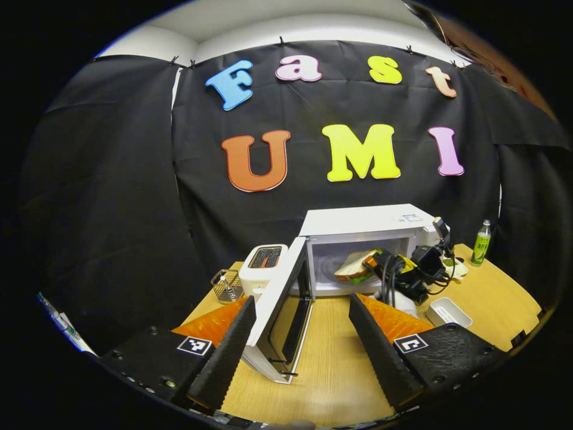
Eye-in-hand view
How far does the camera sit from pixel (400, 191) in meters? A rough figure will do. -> 0.75 m
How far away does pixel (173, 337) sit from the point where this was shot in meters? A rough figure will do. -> 0.07 m
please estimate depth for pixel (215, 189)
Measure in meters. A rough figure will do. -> 0.80 m
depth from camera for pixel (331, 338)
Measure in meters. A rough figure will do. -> 0.35 m
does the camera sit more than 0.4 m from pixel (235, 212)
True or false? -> true
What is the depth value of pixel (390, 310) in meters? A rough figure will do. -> 0.10 m
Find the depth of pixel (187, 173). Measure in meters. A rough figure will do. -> 0.77 m
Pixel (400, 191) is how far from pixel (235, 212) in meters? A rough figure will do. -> 0.76 m
